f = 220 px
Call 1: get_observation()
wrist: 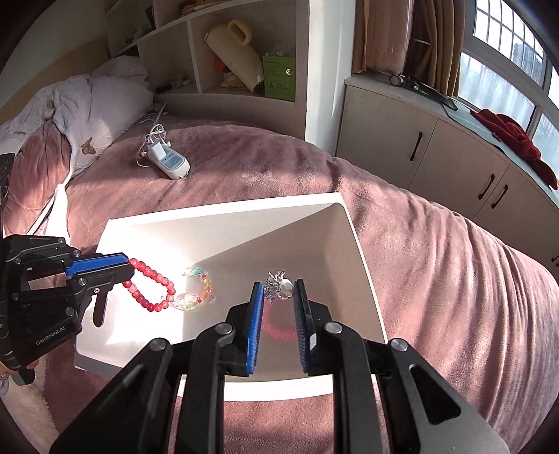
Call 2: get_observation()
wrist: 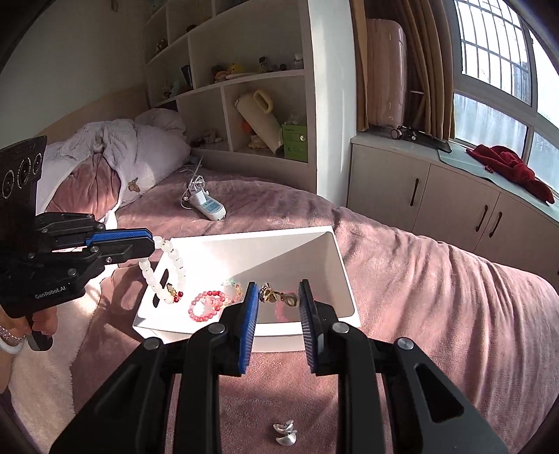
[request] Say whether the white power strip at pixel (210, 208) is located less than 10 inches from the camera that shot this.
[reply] No
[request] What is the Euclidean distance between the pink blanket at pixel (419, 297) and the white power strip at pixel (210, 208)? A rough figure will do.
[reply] 22 inches
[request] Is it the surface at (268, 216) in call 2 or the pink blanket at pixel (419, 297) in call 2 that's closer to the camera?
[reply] The pink blanket at pixel (419, 297) in call 2
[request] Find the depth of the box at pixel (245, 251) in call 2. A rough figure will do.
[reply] 15 inches
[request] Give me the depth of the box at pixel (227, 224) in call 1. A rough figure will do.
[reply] 9 inches
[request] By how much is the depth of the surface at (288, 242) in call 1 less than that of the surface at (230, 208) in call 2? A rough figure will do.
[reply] 14 inches
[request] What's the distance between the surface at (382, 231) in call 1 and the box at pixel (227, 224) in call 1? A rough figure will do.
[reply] 9 inches
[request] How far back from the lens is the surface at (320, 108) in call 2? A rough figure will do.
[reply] 22 inches
